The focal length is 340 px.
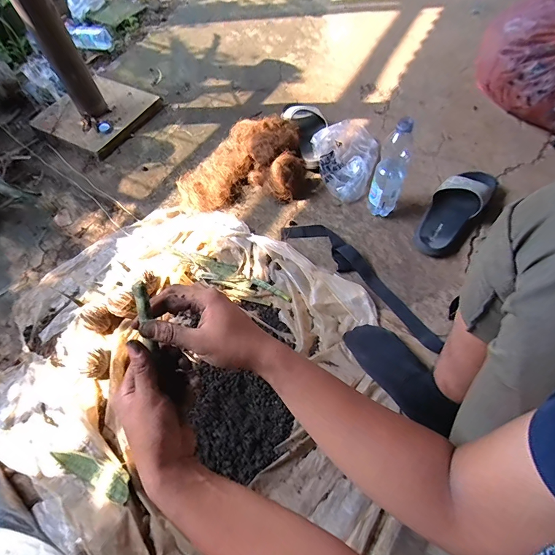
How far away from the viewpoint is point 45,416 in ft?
2.189

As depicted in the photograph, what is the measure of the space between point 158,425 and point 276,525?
143 mm

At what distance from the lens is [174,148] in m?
1.044

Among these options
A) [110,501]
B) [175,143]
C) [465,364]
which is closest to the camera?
[465,364]

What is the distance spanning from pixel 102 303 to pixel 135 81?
95.5 centimetres

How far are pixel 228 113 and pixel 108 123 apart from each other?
37.8cm

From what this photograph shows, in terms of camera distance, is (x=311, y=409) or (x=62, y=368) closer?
(x=311, y=409)

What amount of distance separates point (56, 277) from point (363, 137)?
34.84 inches

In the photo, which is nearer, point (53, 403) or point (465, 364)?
point (465, 364)

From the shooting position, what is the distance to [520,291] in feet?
0.954

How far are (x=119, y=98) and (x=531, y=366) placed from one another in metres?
1.323

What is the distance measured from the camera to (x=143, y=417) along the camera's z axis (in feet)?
1.076

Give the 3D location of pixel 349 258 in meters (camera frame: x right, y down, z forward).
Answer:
(0.165, -0.043, 0.784)

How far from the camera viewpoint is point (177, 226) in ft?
2.844

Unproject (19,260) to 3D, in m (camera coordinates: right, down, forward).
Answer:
(-0.651, -0.044, 0.864)

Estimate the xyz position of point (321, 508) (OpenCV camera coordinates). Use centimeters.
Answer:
(7.3, 38.2, 56.6)

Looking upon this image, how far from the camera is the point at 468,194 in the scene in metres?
0.826

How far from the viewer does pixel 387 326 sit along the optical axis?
2.346ft

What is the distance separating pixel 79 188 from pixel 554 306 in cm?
109.5

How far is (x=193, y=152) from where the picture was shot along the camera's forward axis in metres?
1.023

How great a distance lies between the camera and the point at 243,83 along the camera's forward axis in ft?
4.000

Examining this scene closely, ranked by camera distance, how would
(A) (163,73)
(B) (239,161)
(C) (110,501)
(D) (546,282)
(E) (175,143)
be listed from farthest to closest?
1. (A) (163,73)
2. (E) (175,143)
3. (B) (239,161)
4. (C) (110,501)
5. (D) (546,282)
